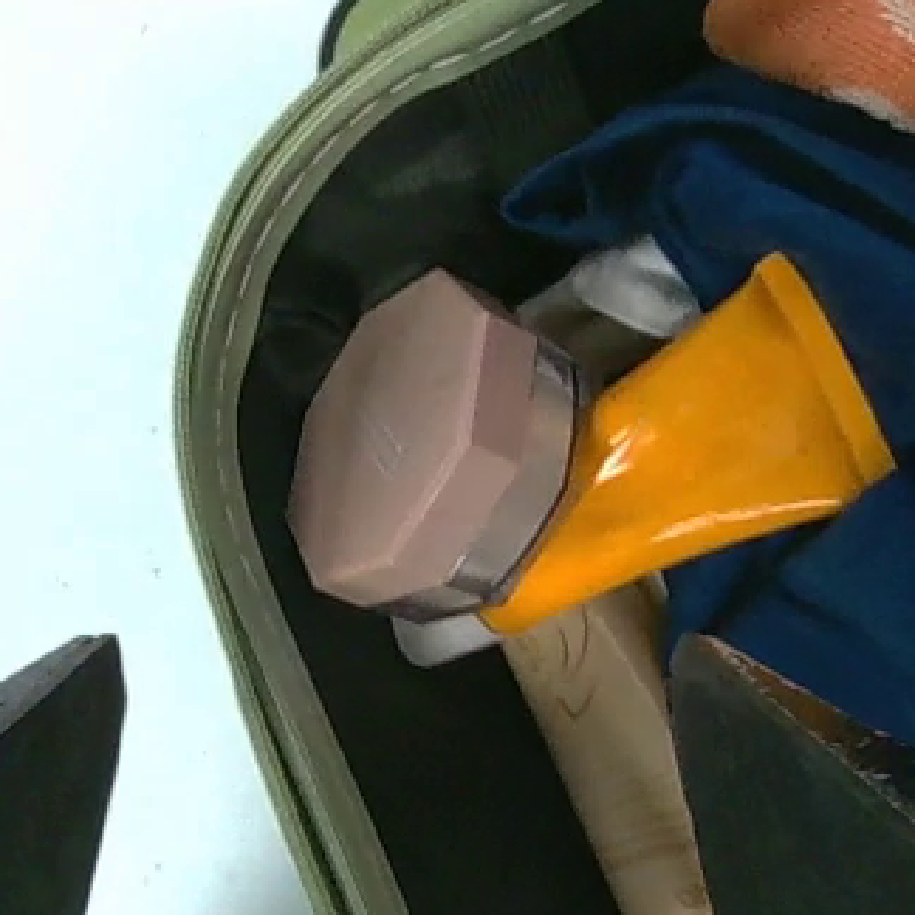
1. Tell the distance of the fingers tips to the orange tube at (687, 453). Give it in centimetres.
8.0 centimetres
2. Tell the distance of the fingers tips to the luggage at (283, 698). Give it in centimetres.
6.1 centimetres
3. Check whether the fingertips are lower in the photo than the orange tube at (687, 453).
yes
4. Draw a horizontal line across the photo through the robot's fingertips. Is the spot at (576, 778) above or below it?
below
